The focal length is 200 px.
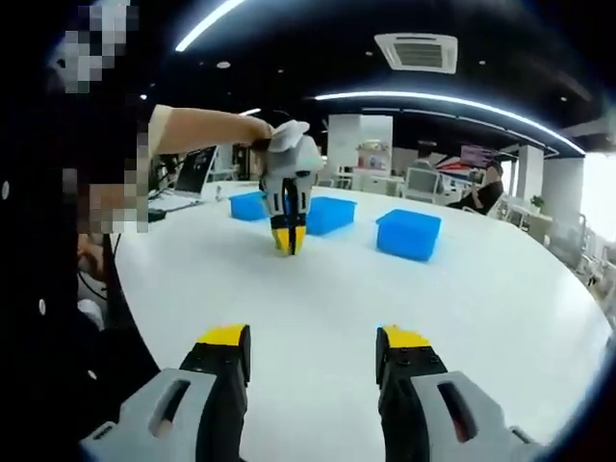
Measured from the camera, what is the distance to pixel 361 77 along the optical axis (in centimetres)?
257.1

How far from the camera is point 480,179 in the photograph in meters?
2.21

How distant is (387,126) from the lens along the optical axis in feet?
11.84

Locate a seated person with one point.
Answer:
(487, 193)

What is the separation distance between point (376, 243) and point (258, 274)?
0.23 metres

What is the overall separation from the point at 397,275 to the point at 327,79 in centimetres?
368.4

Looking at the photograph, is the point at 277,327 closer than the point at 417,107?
Yes

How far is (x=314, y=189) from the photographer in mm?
1171

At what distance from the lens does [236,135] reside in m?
0.29

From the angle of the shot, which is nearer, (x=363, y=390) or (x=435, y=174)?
(x=363, y=390)

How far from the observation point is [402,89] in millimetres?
2684

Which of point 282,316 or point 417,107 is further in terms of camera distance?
point 417,107

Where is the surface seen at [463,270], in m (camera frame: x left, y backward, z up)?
(-0.271, -0.288, -0.070)

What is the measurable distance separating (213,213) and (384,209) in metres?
0.60

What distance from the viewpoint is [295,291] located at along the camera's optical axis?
244 mm

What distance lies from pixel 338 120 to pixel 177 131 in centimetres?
462.1

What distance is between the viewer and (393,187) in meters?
3.11

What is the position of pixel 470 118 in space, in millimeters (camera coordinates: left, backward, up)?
(-3720, -3136, 2690)
